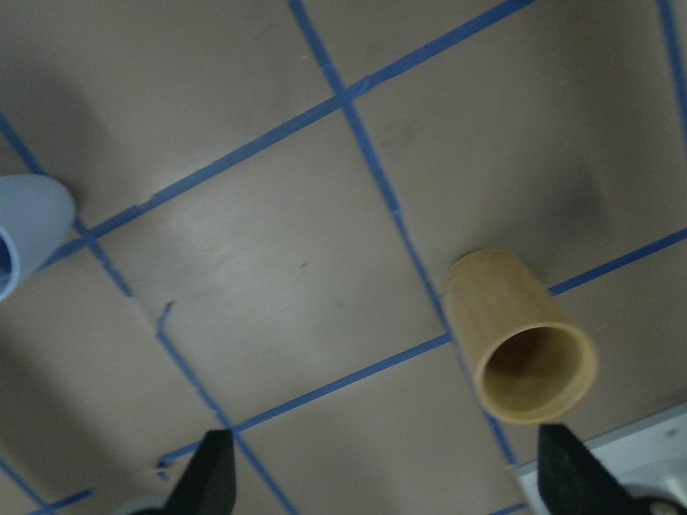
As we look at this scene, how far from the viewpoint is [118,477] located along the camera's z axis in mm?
541

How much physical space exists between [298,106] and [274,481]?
397mm

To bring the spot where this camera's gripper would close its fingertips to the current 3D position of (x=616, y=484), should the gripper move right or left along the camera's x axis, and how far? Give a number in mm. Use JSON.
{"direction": "right", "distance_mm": 49}

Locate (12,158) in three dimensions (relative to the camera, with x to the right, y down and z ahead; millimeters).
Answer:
(-270, -81, 403)

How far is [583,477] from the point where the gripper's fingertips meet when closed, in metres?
0.062

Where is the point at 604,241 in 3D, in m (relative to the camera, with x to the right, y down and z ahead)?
(0.230, -0.014, 0.442)

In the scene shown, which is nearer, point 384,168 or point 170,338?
point 384,168

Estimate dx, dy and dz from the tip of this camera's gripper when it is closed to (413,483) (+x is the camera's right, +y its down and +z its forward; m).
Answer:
(0.064, 0.192, 0.392)

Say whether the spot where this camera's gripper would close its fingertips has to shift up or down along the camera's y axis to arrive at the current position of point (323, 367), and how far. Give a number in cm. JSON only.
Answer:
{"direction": "down", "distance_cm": 5.0}

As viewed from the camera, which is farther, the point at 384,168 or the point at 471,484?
the point at 471,484

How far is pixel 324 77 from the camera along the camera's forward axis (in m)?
0.382

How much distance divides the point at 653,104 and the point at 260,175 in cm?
31.9

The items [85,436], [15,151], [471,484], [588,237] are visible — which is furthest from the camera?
[471,484]

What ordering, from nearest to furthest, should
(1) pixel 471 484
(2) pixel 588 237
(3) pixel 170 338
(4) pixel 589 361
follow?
(4) pixel 589 361 < (2) pixel 588 237 < (3) pixel 170 338 < (1) pixel 471 484

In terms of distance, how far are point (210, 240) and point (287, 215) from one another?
71 millimetres

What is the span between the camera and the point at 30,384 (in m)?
0.491

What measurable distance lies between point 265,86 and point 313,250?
141 mm

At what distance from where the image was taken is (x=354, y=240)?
0.436m

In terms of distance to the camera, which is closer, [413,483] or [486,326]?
[486,326]

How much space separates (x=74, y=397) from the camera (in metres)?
0.498

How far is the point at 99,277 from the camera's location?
1.462 feet

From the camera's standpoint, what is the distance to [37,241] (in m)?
0.346

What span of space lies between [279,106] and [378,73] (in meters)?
0.080

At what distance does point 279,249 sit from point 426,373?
193 mm

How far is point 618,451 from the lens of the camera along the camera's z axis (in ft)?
1.738

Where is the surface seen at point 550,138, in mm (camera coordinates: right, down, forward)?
(166, -96, 404)

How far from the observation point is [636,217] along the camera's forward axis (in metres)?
0.433
